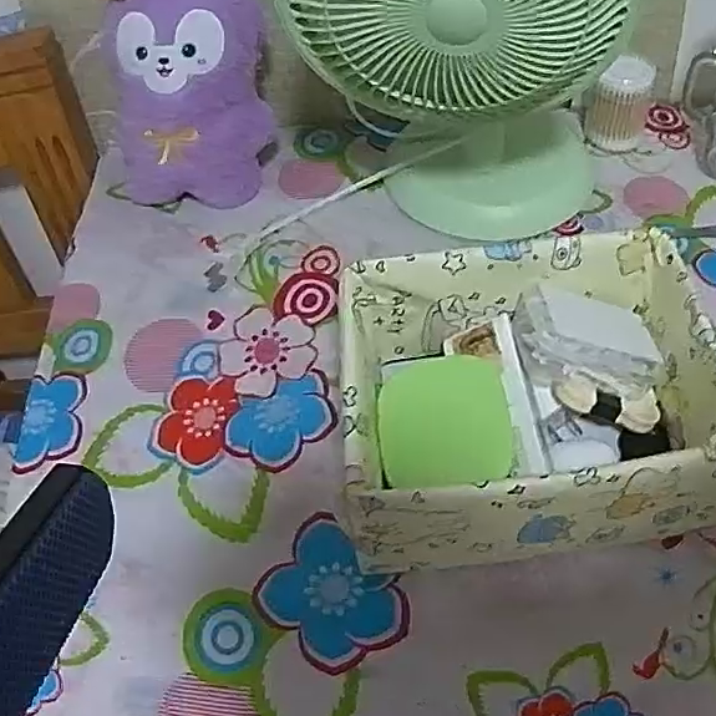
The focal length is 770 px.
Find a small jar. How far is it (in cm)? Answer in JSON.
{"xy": [624, 103], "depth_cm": 62.5}
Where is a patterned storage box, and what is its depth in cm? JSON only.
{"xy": [543, 512], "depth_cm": 34.8}
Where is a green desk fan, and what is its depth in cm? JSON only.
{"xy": [462, 8], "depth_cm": 40.0}
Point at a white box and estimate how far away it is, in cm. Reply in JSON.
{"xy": [593, 338], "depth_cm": 42.0}
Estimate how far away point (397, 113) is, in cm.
50.1
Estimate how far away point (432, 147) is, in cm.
62.8
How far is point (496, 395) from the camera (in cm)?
42.2
